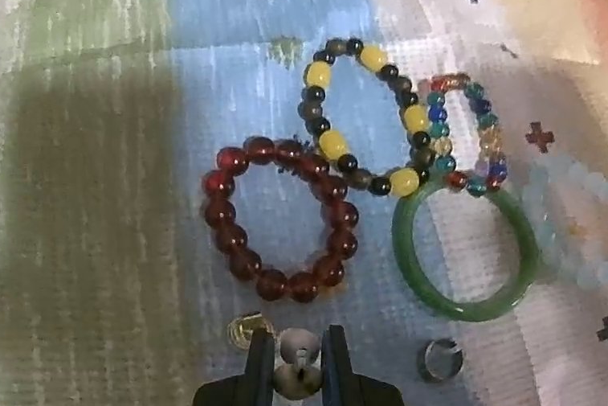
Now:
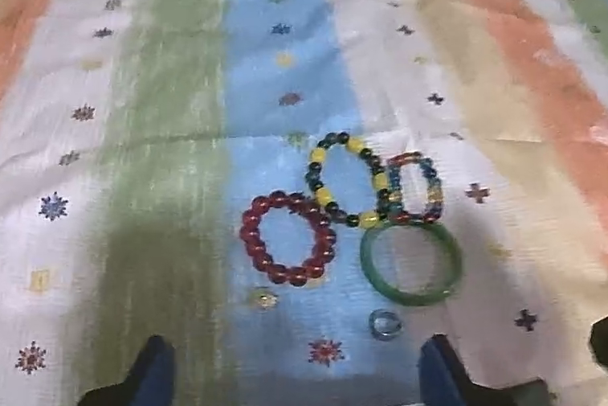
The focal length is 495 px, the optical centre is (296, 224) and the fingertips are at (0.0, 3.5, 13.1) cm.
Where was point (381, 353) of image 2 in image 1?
out of view
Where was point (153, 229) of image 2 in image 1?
[61, 216]
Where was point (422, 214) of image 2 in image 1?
[478, 170]
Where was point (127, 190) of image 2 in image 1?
[18, 149]
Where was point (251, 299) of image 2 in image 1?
[230, 333]
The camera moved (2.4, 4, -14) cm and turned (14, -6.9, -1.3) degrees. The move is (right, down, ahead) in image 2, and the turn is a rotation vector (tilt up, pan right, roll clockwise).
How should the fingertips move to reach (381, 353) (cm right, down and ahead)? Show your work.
Same point in image 1: out of view, so can't triangulate
Estimated depth ≈ 30.2 cm
Right of the camera ≈ 5.4 cm
Down from the camera ≈ 8.1 cm
From the fingertips = (right, down, depth) − fingertips = (5.4, 8.1, 30.2) − (0.0, 3.5, 13.1) = (5.4, 4.6, 17.1) cm
Between the fingers? no
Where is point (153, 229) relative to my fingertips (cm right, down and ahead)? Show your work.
Same point in image 1: (61, 216)
Lens distortion: significant, but it mostly cancels in the depth
With the camera's turn undone = (61, 216) rotated by (-14, 6.9, 1.3) degrees = (125, 332)
Shift in y = 332 − 229 = 103 px
Pixels from centre = 332 − 224 = 108 px
Depth = (focal length × move down − pixels from centre × move ahead) ÷ shift = (495 × 4 − 108 × (-14)) ÷ 103 = (1980 − (-1512)) ÷ 103 = 3492 ÷ 103 = 33.9 cm
Right of the camera ≈ -10.1 cm
Down from the camera ≈ 0.3 cm
From the fingertips = (right, down, depth) − fingertips = (-10.1, 0.3, 33.9) − (0.0, 3.5, 13.1) = (-10.1, -3.2, 20.8) cm
Between the fingers? no
